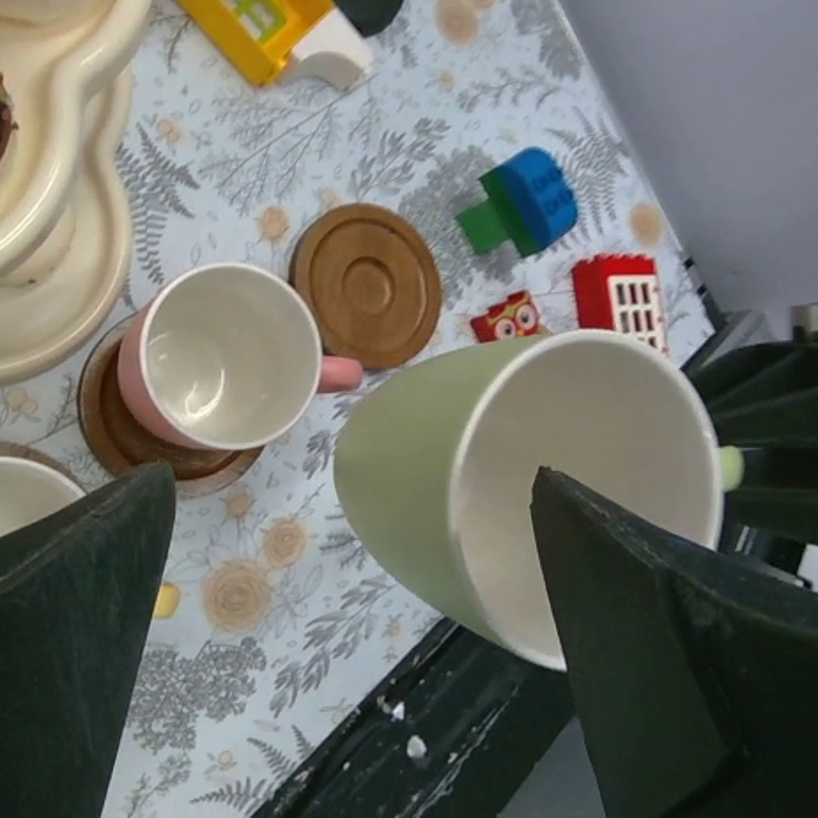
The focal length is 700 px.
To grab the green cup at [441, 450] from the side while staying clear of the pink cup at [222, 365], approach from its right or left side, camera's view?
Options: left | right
right
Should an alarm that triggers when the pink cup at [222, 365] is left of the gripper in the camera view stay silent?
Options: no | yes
no
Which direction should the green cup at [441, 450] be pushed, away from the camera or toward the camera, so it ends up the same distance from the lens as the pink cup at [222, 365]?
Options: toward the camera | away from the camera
away from the camera
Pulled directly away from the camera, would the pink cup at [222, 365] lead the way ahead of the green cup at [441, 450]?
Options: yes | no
yes
